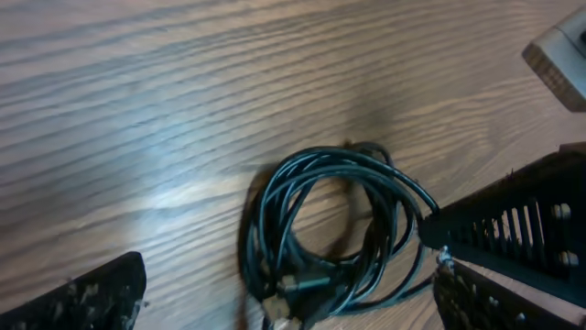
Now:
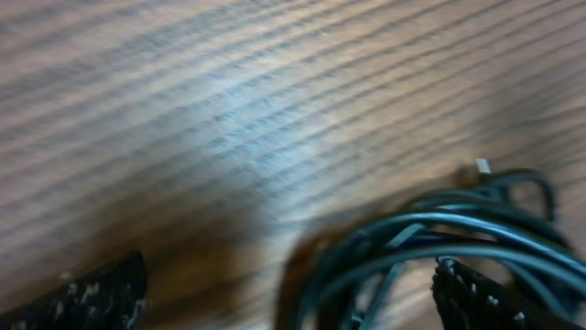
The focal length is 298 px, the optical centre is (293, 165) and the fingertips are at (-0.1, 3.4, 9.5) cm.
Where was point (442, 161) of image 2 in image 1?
[337, 139]
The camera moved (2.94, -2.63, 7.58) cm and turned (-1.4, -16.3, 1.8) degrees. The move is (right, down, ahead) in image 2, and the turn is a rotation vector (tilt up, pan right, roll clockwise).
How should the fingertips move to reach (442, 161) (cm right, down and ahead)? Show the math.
Same point in image 1: (337, 139)
Lens distortion: small
Without the rotation = (337, 139) rotated by (1.4, 16.3, -1.8) degrees = (429, 126)
Parallax in y = 126 − 161 = -35 px
Pixels from centre = 126 − 165 = -39 px
Depth = (focal length × move down − pixels from centre × move ahead) ÷ parallax = (298 × (-2.63) − (-39) × 7.58) ÷ (-35) = (-783.74 − (-295.62)) ÷ (-35) = -488.12 ÷ (-35) = 13.9 cm
Right of the camera = (x − centre x) × depth ÷ focal length = (442 − 293) × 13.9 ÷ 298 = 6.9 cm
Down from the camera = (y − centre y) × depth ÷ focal length = (161 − 165) × 13.9 ÷ 298 = -0.2 cm
Offset = (right, down, depth) − fingertips = (6.9, -0.2, 13.9) − (-0.1, 3.4, 9.5) = (7.0, -3.6, 4.4) cm
Would closing now pinch that exact spot? no
